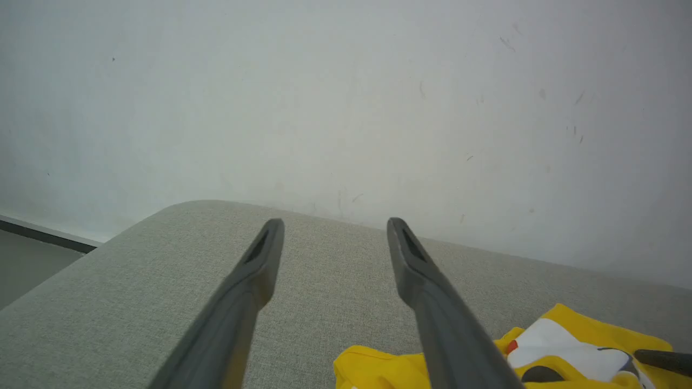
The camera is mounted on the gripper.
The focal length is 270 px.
Query: is there a white wall here
Yes or no?
Result: yes
Query: How far into the scene is point (x=583, y=85), counting from the camera, in m? Just the number.
Result: 0.424
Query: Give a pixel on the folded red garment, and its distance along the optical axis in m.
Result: folded red garment not visible
